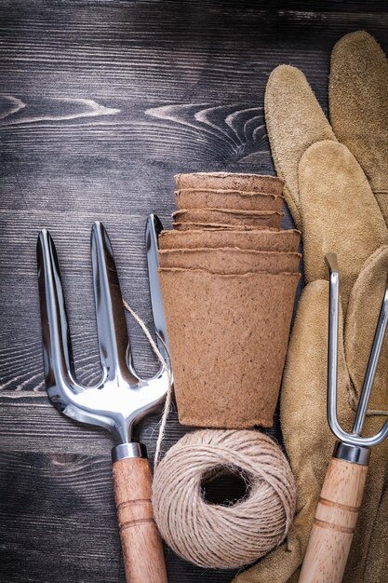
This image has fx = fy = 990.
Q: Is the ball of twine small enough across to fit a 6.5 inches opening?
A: yes
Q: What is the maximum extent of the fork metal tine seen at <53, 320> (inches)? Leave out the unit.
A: 4.1
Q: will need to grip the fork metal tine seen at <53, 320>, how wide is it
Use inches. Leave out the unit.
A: 0.6
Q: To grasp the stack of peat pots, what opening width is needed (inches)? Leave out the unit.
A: 2.9
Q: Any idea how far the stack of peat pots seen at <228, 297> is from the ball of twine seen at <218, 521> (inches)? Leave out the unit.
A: 4.8
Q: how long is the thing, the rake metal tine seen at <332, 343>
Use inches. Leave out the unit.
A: 4.0
